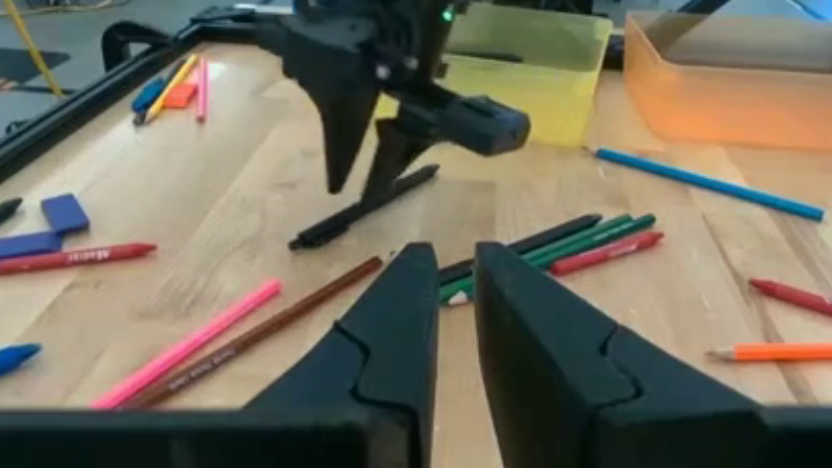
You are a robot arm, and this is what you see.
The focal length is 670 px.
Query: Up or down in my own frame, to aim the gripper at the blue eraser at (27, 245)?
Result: down
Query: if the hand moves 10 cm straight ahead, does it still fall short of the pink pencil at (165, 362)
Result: Yes.
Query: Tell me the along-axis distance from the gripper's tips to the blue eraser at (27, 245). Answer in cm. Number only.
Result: 25.6
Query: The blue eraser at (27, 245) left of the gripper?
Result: Yes.
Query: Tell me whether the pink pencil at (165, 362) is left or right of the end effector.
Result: left
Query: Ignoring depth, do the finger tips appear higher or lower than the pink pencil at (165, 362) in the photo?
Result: Higher.
